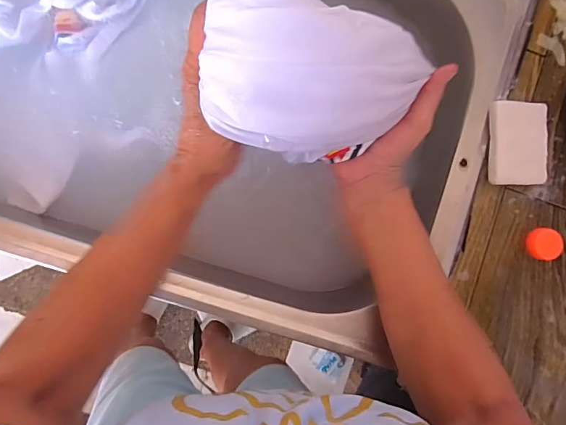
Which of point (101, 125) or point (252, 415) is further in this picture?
point (101, 125)

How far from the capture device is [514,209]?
430mm

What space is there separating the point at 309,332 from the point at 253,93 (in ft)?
0.734

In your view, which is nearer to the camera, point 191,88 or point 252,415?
point 252,415

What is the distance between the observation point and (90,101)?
0.401 metres

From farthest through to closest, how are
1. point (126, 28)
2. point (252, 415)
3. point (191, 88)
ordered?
point (126, 28), point (191, 88), point (252, 415)

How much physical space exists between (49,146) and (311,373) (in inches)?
39.87

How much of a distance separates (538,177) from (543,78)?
0.341 feet

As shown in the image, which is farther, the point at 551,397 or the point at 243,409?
the point at 551,397

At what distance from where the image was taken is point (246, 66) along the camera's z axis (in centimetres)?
27.6

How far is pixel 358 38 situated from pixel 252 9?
75 mm

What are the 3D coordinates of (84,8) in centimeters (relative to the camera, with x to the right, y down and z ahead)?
(-19.4, -19.9, 40.0)

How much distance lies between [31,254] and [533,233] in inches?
18.29

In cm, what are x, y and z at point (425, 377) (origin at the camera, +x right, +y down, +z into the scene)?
(11.6, 13.4, 35.5)

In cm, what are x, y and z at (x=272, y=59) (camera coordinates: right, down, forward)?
(-0.8, -10.0, 27.4)

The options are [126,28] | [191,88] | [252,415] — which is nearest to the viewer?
[252,415]

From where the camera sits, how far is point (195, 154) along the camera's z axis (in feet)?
1.018

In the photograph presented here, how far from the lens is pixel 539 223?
17.06 inches

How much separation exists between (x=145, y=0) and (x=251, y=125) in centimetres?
21.9

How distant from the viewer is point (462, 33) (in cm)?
42.6

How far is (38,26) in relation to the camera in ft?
1.300

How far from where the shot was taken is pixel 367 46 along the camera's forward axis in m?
0.296

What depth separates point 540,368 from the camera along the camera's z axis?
440mm
